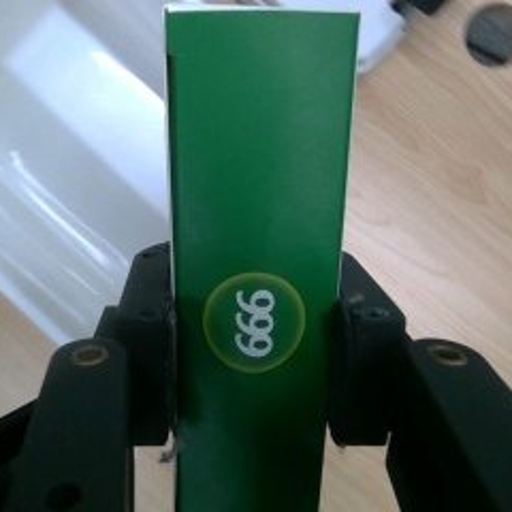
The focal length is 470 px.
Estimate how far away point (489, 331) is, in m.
0.369
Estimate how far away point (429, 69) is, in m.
0.360
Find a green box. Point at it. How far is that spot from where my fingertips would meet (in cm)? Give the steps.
Where the fingertips would meet: at (238, 282), depth ≈ 11.2 cm
Green box: at (261, 60), depth ≈ 7.4 cm
Ahead = object depth - fingertip depth = 7.4 - 11.2 = -3.8 cm
Right of the fingertips ≈ 0.1 cm
Down from the fingertips ≈ -3.8 cm
Total distance = sqrt(ahead^2 + right^2 + down^2) = sqrt((-3.8)^2 + 0.1^2 + (-3.8)^2) = 5.4 cm
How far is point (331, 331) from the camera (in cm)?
8.5
